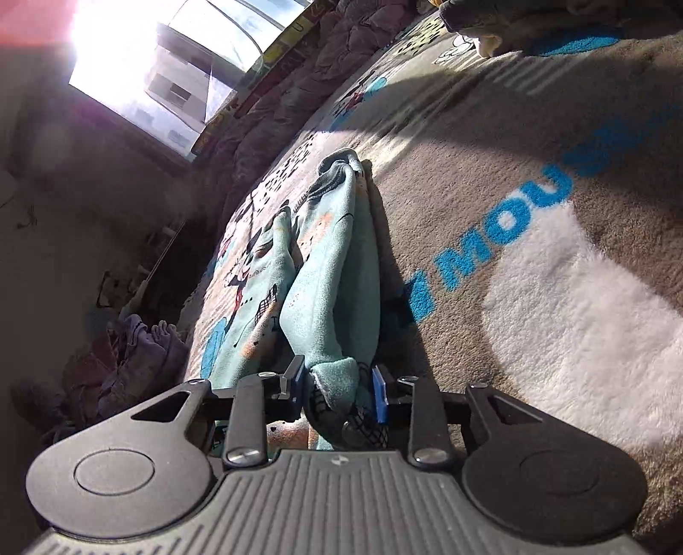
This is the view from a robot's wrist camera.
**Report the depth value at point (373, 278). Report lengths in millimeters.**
187

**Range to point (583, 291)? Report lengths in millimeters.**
100

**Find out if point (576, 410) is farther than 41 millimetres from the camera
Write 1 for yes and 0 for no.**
1

